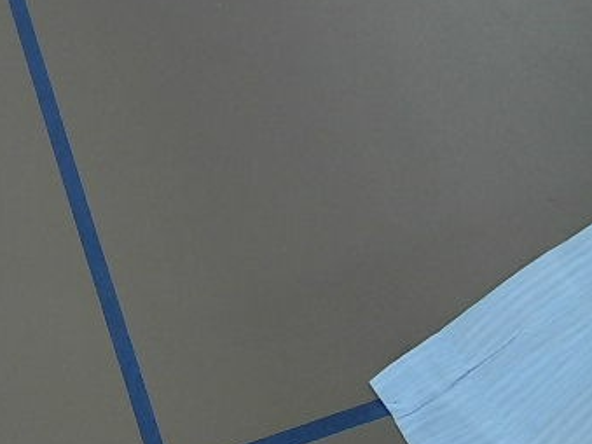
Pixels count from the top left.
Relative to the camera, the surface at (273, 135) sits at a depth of 482mm.
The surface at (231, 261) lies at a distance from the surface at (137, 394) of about 90mm.
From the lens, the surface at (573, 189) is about 484mm away.
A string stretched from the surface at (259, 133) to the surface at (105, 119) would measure 91mm.
